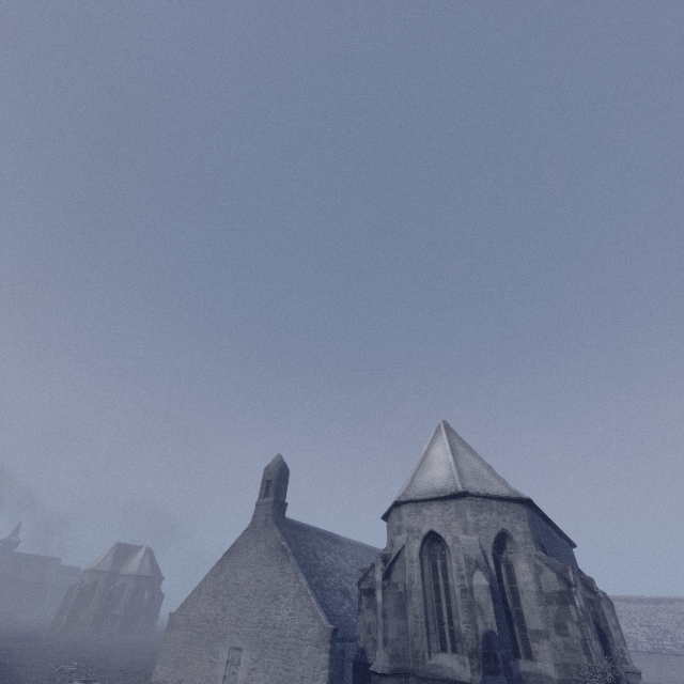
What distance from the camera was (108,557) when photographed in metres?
59.1

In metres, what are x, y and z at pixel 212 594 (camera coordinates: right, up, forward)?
(-8.35, -16.26, 22.00)

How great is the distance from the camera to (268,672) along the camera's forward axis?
17125 mm

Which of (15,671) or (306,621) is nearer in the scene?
(306,621)

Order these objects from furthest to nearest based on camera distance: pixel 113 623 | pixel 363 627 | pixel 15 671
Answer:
pixel 113 623
pixel 15 671
pixel 363 627

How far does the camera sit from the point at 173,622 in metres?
22.4

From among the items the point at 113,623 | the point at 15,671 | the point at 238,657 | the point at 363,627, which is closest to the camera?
the point at 363,627

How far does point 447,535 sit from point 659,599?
63319 mm

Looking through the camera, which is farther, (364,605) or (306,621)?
(306,621)

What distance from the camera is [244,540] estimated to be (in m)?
23.0

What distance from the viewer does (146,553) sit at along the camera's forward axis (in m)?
61.6

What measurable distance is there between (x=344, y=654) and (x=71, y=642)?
1603 inches

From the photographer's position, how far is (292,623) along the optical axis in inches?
696

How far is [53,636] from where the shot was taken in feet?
141

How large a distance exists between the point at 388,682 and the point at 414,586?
2751mm

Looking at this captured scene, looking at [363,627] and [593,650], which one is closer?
[593,650]

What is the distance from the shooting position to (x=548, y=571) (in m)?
11.9

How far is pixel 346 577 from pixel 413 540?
1267 centimetres

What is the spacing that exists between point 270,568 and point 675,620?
60.4 m

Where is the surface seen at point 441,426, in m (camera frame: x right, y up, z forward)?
(5.25, -4.47, 17.98)

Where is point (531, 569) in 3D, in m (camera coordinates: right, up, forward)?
(6.74, -8.07, 12.16)

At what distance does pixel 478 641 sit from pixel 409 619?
97.2 inches

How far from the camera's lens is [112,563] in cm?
5831
